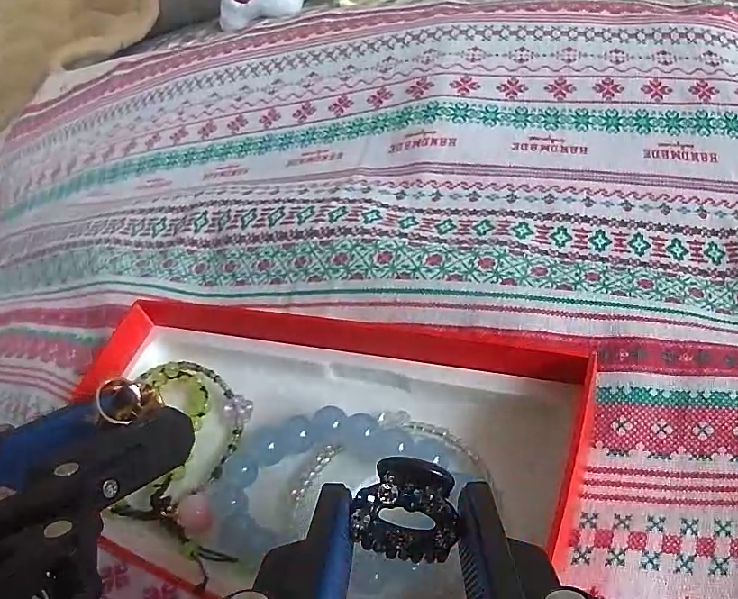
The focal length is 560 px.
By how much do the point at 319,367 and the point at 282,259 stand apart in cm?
9.8

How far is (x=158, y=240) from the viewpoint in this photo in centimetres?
31.5

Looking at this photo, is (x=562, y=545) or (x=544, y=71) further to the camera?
(x=544, y=71)

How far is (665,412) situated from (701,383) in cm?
1.7

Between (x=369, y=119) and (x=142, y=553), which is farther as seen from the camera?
(x=369, y=119)

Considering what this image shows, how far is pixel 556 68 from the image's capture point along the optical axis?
0.996ft

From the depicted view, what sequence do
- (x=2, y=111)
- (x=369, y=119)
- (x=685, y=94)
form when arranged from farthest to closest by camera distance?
1. (x=2, y=111)
2. (x=369, y=119)
3. (x=685, y=94)

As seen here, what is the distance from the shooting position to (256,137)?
1.231 feet

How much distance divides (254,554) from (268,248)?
16.4cm

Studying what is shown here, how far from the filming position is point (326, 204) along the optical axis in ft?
0.924

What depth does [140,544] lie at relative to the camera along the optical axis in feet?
0.497

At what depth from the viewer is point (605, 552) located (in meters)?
0.146

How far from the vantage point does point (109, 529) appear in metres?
0.159

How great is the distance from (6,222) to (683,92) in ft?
1.862

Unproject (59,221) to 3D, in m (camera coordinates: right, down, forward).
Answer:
(-0.236, -0.065, 0.375)

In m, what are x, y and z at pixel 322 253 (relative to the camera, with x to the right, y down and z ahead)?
(-0.022, -0.021, 0.257)

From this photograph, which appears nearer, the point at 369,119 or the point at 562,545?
the point at 562,545

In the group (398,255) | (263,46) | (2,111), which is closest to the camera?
(398,255)

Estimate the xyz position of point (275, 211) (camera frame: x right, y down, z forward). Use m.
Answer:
(-0.050, -0.047, 0.289)

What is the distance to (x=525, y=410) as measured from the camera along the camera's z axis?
0.482 ft

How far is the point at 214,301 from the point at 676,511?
0.225 m

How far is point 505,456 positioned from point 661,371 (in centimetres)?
7.5

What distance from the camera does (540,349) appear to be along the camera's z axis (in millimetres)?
144
